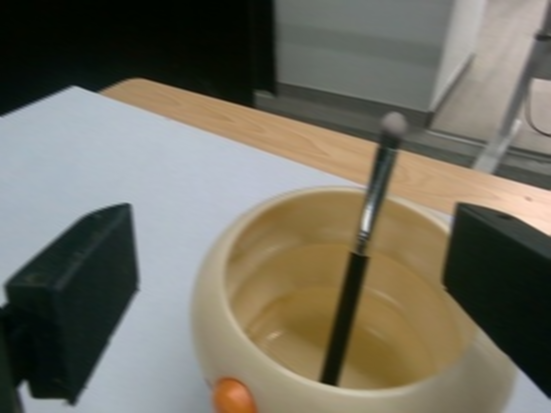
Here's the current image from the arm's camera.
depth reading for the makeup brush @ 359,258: 0.111 metres
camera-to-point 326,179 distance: 0.321 metres
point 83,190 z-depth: 0.324 metres
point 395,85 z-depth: 1.604 metres
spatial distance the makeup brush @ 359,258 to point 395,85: 1.655 metres
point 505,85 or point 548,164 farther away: point 505,85
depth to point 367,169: 0.362 metres
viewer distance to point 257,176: 0.327 metres
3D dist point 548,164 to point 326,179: 1.480 metres
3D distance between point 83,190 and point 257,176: 0.156 metres
